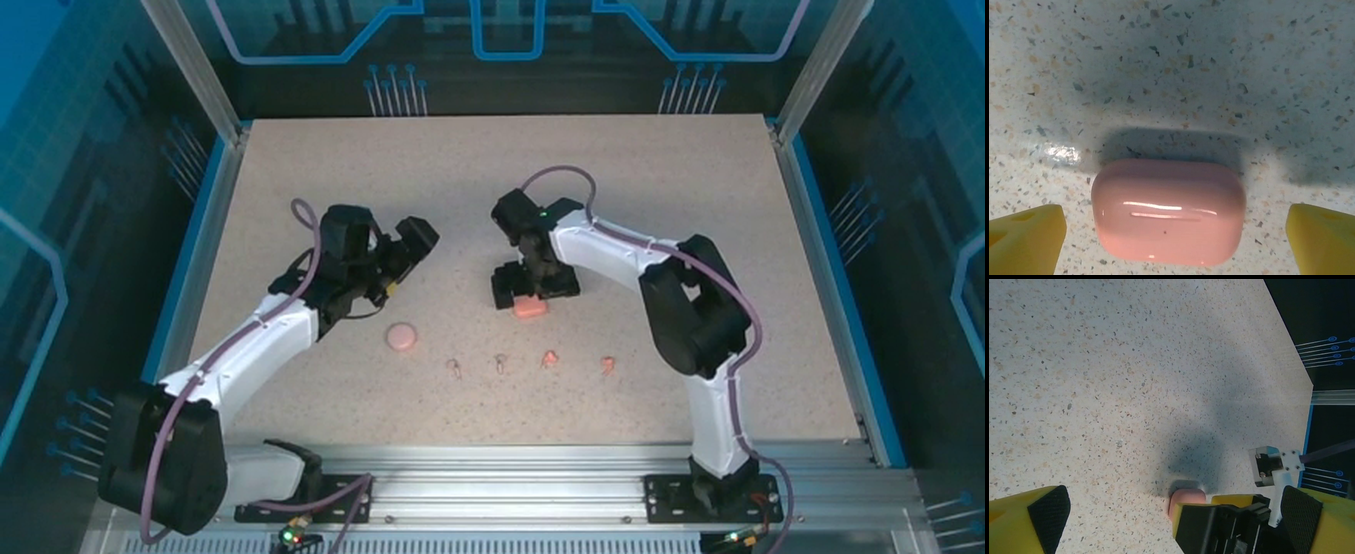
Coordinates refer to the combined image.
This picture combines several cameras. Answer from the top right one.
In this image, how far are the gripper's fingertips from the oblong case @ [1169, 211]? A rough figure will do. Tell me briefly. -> The distance separating the oblong case @ [1169, 211] from the fingertips is 5 mm.
